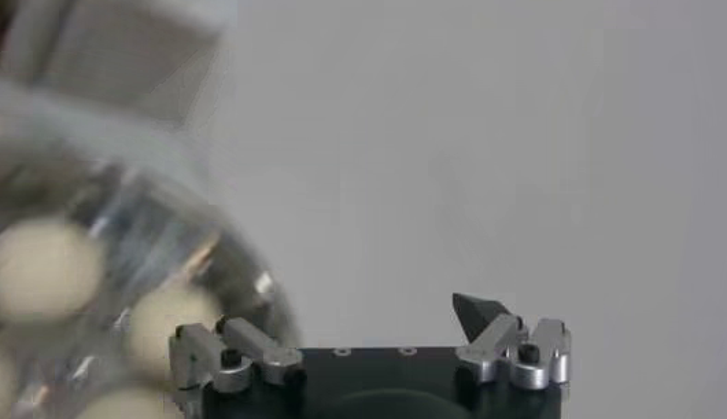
Query: Figure out whether pixel (350, 46) or pixel (545, 165) is nearer the camera. Return JSON.
Result: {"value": "pixel (545, 165)"}
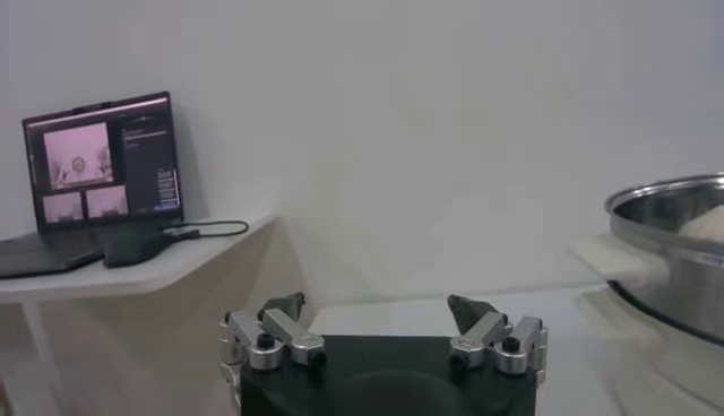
Query: Figure out whether pixel (688, 276) or pixel (165, 235) is nearer the camera. Return JSON.
Result: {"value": "pixel (688, 276)"}
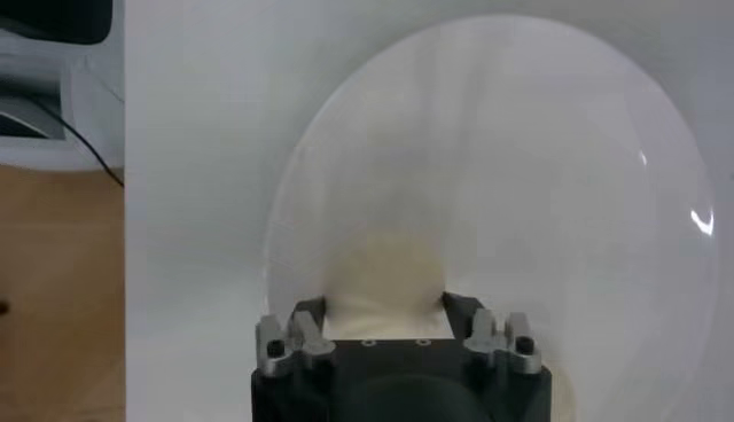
Query: Figure out whether pixel (135, 95) or pixel (76, 273) is nearer the camera. Return JSON.
Result: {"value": "pixel (135, 95)"}
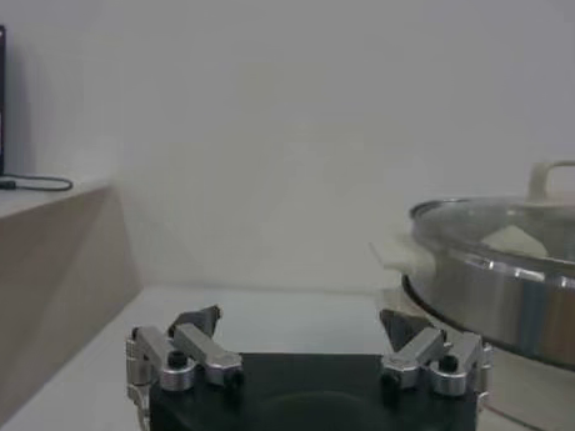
Query: Figure out whether pixel (488, 231) or pixel (96, 325) is nearer the camera. Return JSON.
Result: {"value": "pixel (488, 231)"}
